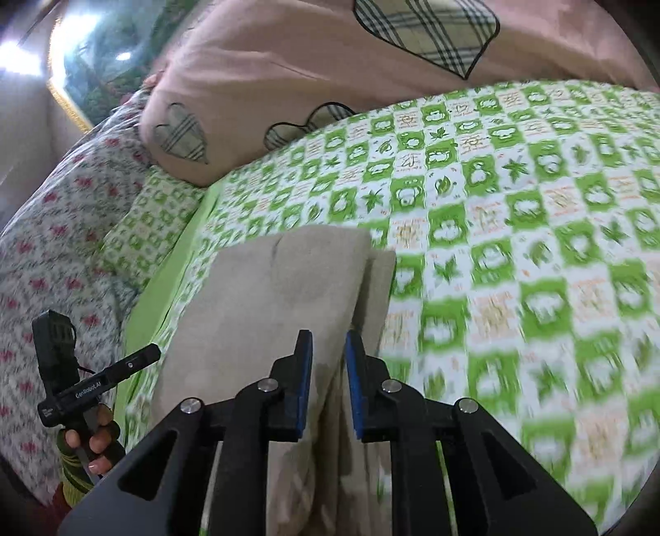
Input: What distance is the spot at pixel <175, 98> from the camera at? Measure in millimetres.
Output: 396
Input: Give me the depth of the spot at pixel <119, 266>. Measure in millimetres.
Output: 531
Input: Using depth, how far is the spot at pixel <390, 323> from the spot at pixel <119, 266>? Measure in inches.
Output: 28.0
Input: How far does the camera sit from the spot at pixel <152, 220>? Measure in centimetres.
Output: 57.4
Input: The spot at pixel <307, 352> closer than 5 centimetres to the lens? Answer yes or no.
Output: no
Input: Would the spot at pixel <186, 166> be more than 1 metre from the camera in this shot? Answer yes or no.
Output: no
